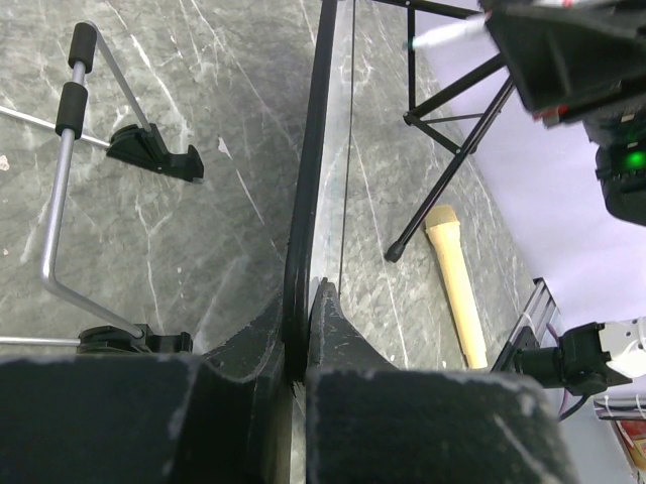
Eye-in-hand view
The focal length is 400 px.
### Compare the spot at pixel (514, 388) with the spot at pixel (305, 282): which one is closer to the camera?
The spot at pixel (514, 388).

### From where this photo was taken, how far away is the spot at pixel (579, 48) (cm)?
21.0 centimetres.

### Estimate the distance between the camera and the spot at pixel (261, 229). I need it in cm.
38.8 centimetres.

